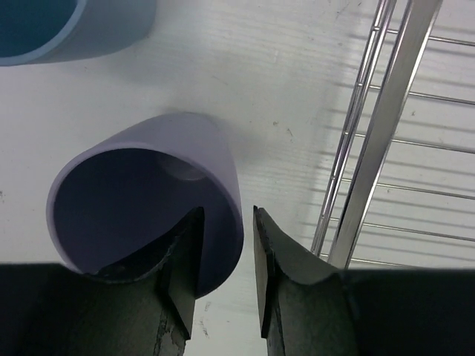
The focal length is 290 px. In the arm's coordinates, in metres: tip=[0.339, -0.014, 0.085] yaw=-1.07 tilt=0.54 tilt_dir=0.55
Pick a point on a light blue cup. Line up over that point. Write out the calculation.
Light blue cup: at (67, 30)
Going straight down, the gripper lands at: (226, 228)
Error right in the picture ≈ -0.050 m
Error up in the picture ≈ 0.086 m
Picture right, in the arm's axes = (cos(yaw), sin(yaw)) = (cos(-1.07), sin(-1.07)) = (0.480, -0.877)
Picture up, in the arm's axes = (-sin(yaw), cos(yaw)) = (0.877, 0.480)
Move = error right × picture right + error up × picture up = -0.050 × (0.480, -0.877) + 0.086 × (0.877, 0.480) = (0.051, 0.085) m
Goal = tip + move = (0.339, -0.014) + (0.051, 0.085) = (0.390, 0.071) m
Length of the move = √(0.051² + 0.085²) = 0.099 m
Already lined up (within 0.02 m)? 0.099 ≥ 0.02, so no
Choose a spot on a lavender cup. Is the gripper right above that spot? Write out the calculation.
Lavender cup: at (148, 193)
Going straight down, the gripper lands at: (226, 228)
Error right in the picture ≈ -0.052 m
Error up in the picture ≈ 0.006 m
Picture right, in the arm's axes = (cos(yaw), sin(yaw)) = (cos(-1.07), sin(-1.07)) = (0.480, -0.877)
Picture up, in the arm's axes = (-sin(yaw), cos(yaw)) = (0.877, 0.480)
Move = error right × picture right + error up × picture up = -0.052 × (0.480, -0.877) + 0.006 × (0.877, 0.480) = (-0.020, 0.048) m
Goal = tip + move = (0.339, -0.014) + (-0.020, 0.048) = (0.319, 0.034) m
Length of the move = √((-0.020)² + 0.048²) = 0.052 m
Lined up (within 0.02 m)? 0.052 ≥ 0.02, so no
